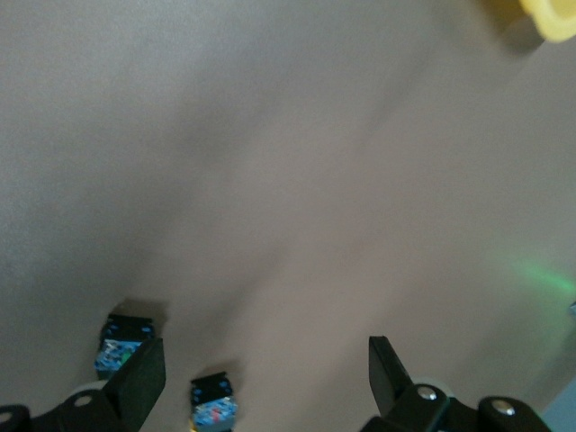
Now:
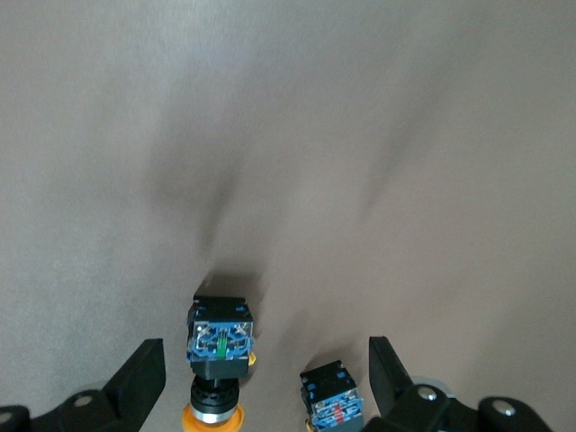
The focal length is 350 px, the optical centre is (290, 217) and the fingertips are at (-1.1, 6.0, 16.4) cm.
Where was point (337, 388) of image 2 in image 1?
[217, 394]
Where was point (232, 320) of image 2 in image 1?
[137, 340]
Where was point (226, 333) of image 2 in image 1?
[130, 350]
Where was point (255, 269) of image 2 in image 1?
[164, 297]
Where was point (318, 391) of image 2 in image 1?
[202, 396]
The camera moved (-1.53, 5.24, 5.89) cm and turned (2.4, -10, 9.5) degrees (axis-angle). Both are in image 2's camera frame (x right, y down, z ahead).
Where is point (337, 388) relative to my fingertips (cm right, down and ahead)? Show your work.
Same point in image 1: (217, 394)
Lens distortion: small
Without the rotation = (217, 394) rotated by (-2.4, 10, -9.5) degrees = (309, 415)
Disparity in x = 309 − 337 = -28 px
Pixels from centre = 309 − 290 = 19 px
Depth = (focal length × move right − pixels from centre × move ahead) ÷ disparity = (350 × (-1.53) − 19 × 5.89) ÷ (-28) = (-535.5 − 111.91) ÷ (-28) = -647.41 ÷ (-28) = 23.1 cm
Right of the camera = (x − centre x) × depth ÷ focal length = (337 − 290) × 23.1 ÷ 350 = 3.1 cm
Down from the camera = (y − centre y) × depth ÷ focal length = (388 − 217) × 23.1 ÷ 350 = 11.3 cm
From the fingertips = (right, down, depth) − fingertips = (3.1, 11.3, 23.1) − (-1.1, 6.0, 16.4) = (4.2, 5.3, 6.7) cm
Between the fingers? no
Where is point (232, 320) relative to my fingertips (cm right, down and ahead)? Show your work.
Same point in image 1: (137, 340)
Lens distortion: small
Without the rotation = (137, 340) rotated by (-2.4, 10, -9.5) degrees = (225, 368)
Disparity in y = 368 − 320 = 48 px
Pixels from centre = 368 − 217 = 151 px
Depth = (focal length × move down − pixels from centre × move ahead) ÷ disparity = (350 × 5.24 − 151 × 5.89) ÷ 48 = (1834 − 889.39) ÷ 48 = 944.61 ÷ 48 = 19.7 cm
Right of the camera = (x − centre x) × depth ÷ focal length = (232 − 290) × 19.7 ÷ 350 = -3.3 cm
Down from the camera = (y − centre y) × depth ÷ focal length = (320 − 217) × 19.7 ÷ 350 = 5.8 cm
From the fingertips = (right, down, depth) − fingertips = (-3.3, 5.8, 19.7) − (-1.1, 6.0, 16.4) = (-2.2, -0.2, 3.3) cm
Between the fingers? no
